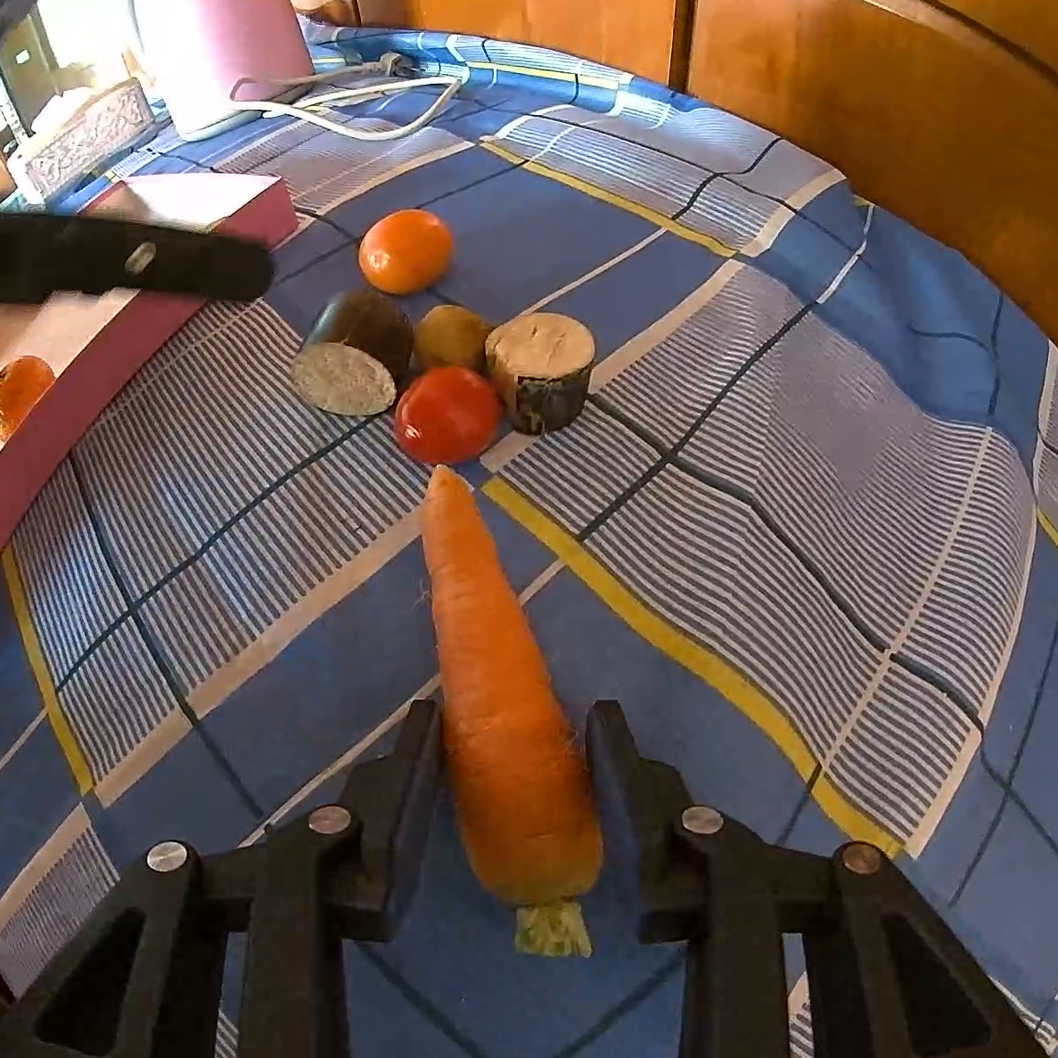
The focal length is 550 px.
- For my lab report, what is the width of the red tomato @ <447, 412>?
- 0.031 m.
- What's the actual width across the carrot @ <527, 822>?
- 0.024 m.
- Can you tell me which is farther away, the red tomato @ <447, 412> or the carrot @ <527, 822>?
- The red tomato.
